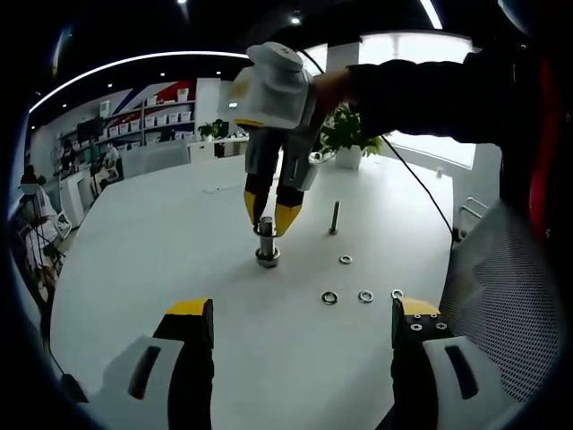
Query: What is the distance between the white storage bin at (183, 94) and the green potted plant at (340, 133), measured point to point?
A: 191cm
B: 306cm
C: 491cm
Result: C
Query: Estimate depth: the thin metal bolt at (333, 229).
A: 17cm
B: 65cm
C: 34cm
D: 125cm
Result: C
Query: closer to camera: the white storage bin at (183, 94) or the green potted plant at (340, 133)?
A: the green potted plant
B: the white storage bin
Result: A
